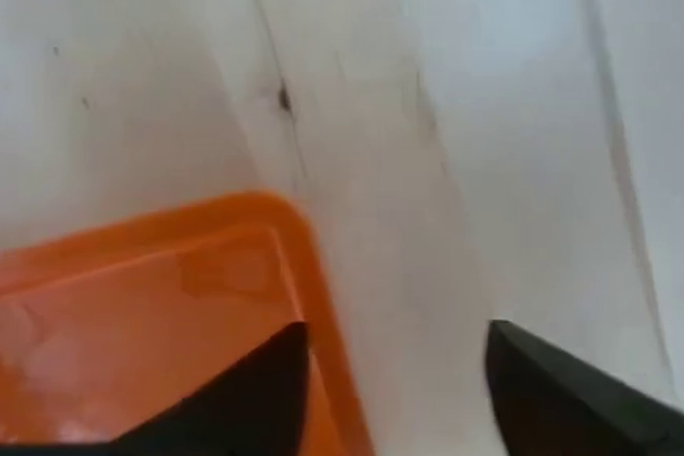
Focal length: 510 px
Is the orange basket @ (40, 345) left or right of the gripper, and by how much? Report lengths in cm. left by 9.1 cm
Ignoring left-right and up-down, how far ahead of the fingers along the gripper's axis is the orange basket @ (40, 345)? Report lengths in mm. 17 mm
